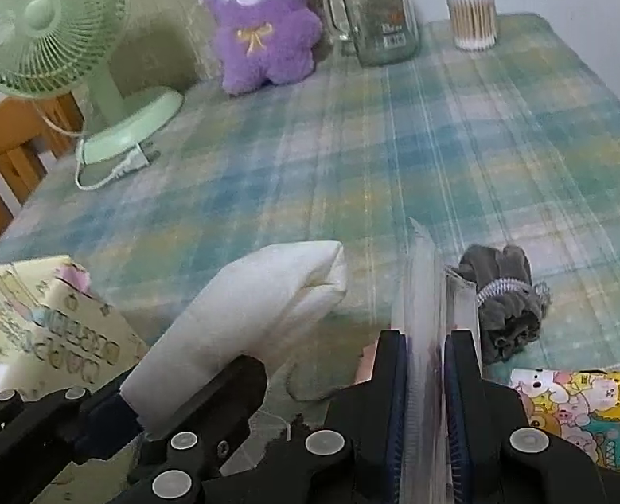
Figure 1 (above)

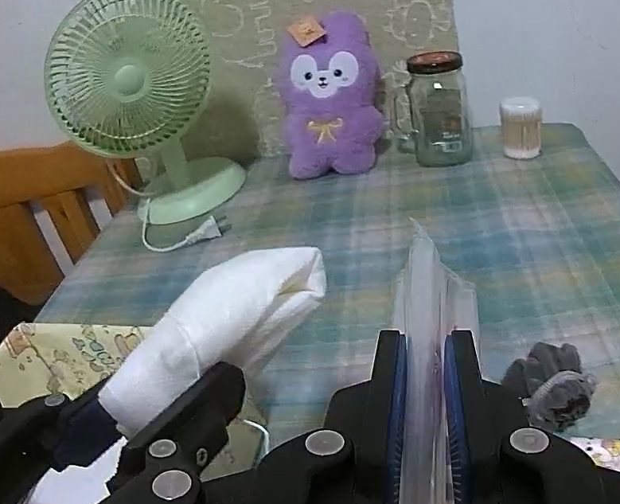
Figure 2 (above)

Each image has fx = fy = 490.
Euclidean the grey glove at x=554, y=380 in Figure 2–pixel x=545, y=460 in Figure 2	0.223 metres
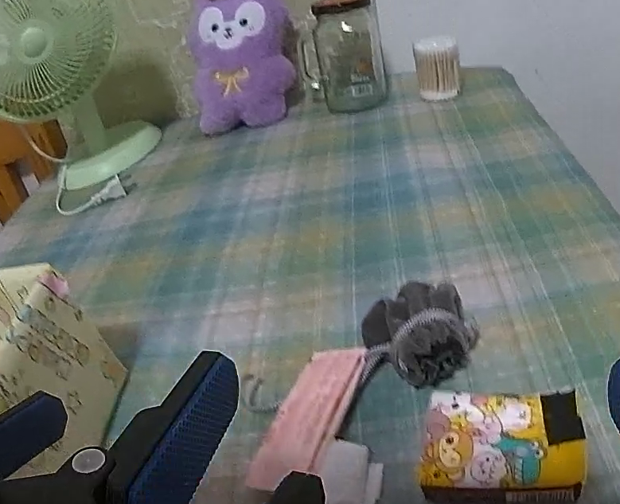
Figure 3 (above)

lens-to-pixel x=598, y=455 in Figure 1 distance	0.150 metres
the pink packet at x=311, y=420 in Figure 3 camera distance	0.230 metres
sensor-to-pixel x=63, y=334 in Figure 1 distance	0.217 metres
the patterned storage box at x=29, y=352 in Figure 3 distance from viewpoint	0.226 metres
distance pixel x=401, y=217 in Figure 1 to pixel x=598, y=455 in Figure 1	0.208 metres
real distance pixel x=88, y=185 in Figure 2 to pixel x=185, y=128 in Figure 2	0.334 metres
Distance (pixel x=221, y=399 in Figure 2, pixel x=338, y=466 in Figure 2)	0.069 metres
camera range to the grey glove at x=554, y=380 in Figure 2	0.259 metres
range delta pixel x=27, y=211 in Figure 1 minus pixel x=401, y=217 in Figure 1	0.236 metres
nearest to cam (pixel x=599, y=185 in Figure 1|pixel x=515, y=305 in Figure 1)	Pixel x=515, y=305 in Figure 1
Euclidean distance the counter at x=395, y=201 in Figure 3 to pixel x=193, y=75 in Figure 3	0.438 metres
